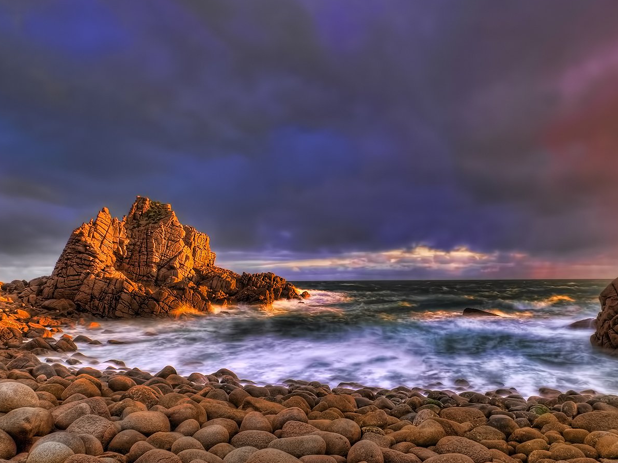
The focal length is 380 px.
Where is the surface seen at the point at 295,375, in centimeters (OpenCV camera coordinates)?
(-35, 418, 1068)

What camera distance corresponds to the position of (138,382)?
772cm

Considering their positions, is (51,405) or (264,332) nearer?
(51,405)

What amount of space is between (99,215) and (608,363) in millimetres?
28595

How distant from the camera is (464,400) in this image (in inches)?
279

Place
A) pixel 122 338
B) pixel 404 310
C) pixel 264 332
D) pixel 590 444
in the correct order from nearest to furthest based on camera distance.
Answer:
1. pixel 590 444
2. pixel 122 338
3. pixel 264 332
4. pixel 404 310

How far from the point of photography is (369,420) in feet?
16.9

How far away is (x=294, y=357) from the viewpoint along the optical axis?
526 inches

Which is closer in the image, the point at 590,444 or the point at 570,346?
the point at 590,444

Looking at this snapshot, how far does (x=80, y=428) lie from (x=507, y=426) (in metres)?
5.30

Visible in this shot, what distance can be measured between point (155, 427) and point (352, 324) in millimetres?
19111

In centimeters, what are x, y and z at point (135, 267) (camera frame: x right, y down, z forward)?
(-1230, 272, 2780)

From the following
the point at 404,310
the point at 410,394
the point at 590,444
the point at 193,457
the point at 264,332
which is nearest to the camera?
the point at 193,457

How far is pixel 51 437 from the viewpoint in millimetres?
3546

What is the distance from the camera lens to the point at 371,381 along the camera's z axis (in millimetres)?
10035

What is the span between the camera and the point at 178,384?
24.6 feet

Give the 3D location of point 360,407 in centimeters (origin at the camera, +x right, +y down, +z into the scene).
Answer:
(94, 314, 651)

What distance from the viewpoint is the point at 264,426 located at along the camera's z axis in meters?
4.52

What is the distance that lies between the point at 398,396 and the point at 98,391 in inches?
212

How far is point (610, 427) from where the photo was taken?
4.65 meters

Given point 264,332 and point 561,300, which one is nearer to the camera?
point 264,332

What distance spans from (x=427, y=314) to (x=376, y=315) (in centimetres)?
403

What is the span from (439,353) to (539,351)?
3.74 metres
